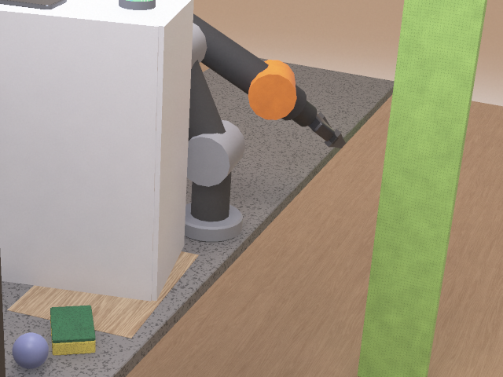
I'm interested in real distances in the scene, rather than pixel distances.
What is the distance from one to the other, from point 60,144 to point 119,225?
0.177m

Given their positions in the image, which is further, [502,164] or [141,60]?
[502,164]

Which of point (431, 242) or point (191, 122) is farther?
point (431, 242)

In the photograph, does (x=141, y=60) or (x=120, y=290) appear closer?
(x=141, y=60)

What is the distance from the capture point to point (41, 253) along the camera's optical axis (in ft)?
5.830

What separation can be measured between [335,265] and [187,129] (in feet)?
6.951

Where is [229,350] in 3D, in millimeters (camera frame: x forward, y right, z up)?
(3294, -72, -544)

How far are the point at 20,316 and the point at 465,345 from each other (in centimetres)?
208.6

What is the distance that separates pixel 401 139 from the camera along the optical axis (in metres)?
2.855

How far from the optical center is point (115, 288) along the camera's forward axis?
5.844ft

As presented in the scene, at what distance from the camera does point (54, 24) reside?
63.20 inches

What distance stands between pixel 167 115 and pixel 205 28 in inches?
18.24

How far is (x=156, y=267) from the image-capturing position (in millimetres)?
1755

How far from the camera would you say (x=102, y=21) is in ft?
5.218

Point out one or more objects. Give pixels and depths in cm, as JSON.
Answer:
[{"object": "sponge", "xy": [72, 330], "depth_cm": 161.8}]

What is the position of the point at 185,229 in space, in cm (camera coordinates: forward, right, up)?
(201.9, -13.5, -8.5)

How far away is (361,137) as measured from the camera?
17.396ft

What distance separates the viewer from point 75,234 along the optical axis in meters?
1.751
